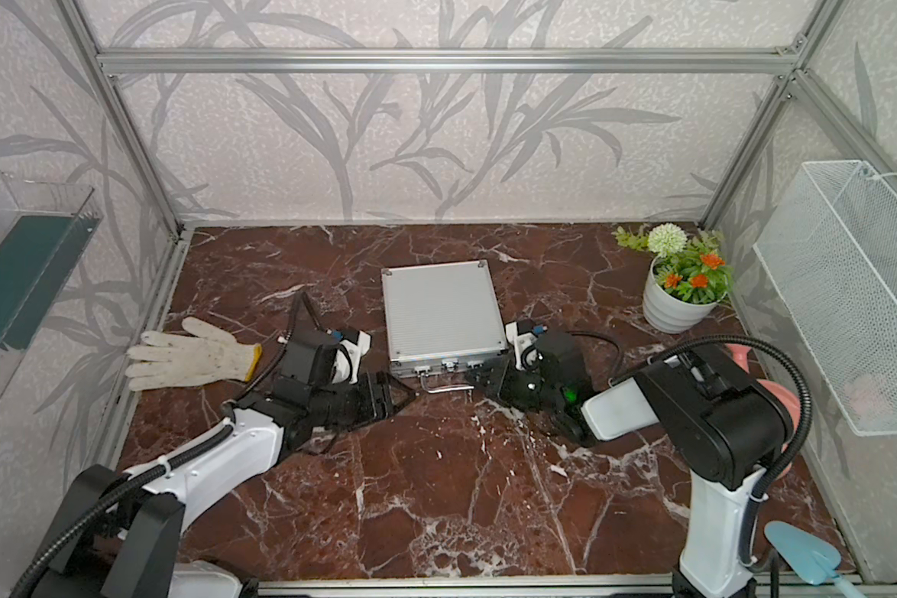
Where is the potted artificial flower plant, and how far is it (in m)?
(689, 277), 0.938 m
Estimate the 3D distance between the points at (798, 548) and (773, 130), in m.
0.714
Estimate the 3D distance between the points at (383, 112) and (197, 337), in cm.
54.4
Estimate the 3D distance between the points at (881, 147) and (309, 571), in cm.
103.1
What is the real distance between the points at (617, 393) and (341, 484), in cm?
45.0
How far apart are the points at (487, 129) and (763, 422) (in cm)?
73.1
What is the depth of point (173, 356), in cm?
102.1
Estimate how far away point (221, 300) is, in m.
1.114
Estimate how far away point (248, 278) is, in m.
1.146
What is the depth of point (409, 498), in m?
0.862
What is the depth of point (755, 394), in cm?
55.6
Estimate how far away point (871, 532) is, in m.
0.845
